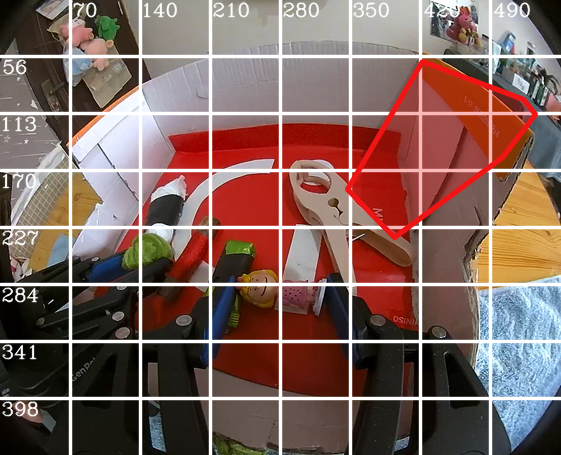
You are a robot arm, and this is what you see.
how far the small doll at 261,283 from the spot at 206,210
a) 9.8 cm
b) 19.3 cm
a)
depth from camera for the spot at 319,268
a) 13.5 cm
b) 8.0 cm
a)
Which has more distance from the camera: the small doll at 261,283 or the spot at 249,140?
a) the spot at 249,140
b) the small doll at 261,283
a)
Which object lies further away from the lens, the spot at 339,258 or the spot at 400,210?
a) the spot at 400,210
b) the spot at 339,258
a)
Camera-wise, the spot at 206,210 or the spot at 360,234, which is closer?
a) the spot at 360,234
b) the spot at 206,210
a)
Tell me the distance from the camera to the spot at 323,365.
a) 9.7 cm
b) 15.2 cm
a)
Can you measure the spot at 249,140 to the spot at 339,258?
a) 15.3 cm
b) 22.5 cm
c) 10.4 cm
a)
